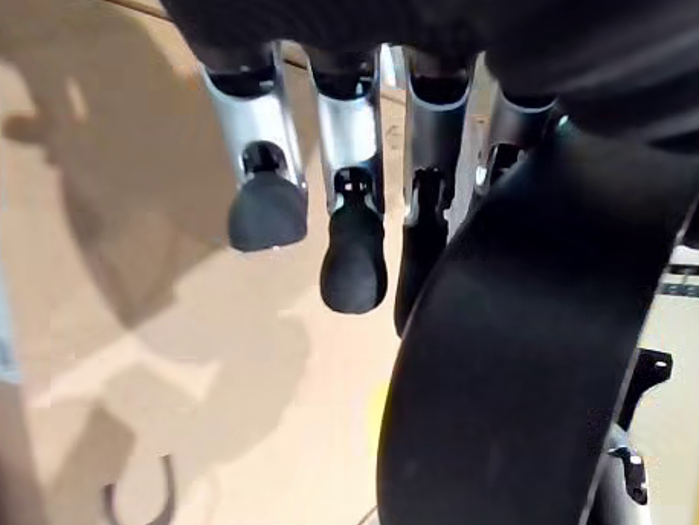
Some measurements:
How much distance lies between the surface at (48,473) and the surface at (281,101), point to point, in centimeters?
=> Straight line: 20.9 cm.
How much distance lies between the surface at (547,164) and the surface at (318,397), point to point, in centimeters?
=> Straight line: 29.4 cm.
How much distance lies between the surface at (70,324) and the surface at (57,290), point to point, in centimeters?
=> Straight line: 1.6 cm.
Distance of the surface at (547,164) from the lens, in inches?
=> About 4.1 in from the camera.
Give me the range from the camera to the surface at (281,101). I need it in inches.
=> Depth: 4.6 in.
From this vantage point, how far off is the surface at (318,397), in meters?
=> It's roughly 0.361 m from the lens.
